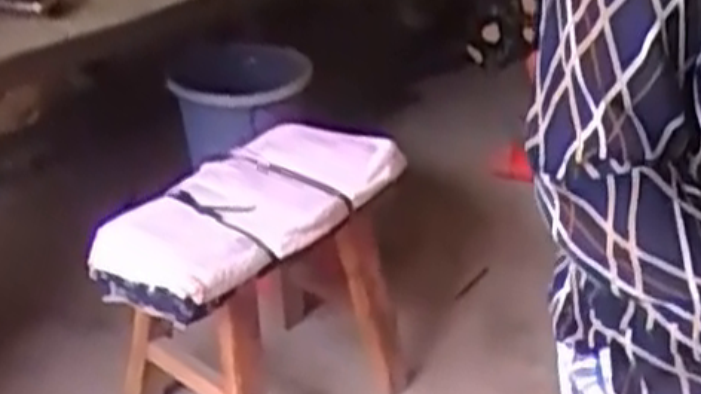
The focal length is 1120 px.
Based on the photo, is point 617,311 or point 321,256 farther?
point 321,256

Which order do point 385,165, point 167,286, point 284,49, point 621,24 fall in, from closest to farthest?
point 621,24 → point 167,286 → point 385,165 → point 284,49

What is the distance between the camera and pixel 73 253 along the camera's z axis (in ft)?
6.435

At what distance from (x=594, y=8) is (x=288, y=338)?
1.094 m

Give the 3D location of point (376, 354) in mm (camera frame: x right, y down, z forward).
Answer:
(38, 232, 1637)

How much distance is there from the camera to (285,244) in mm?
1375

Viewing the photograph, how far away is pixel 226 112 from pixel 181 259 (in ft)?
2.360

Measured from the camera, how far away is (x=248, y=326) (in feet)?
4.695

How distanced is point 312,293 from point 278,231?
0.971 ft

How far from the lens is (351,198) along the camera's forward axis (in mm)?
1457

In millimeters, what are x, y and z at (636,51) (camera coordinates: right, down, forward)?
(187, -95, 724)

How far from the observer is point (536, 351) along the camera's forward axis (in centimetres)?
172.2

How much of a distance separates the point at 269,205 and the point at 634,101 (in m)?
0.756

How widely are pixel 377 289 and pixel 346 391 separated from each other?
212mm

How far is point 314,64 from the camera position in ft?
6.885

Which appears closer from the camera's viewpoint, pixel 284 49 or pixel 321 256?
pixel 321 256

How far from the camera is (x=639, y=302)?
747 mm

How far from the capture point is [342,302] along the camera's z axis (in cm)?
163.7

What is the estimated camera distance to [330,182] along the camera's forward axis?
1498mm

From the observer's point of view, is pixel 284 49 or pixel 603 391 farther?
pixel 284 49

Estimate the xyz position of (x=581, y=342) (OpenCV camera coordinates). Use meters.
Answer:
(0.172, 0.108, 0.822)

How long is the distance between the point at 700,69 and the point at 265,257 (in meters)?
0.704

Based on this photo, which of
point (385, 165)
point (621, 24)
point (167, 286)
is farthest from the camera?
point (385, 165)
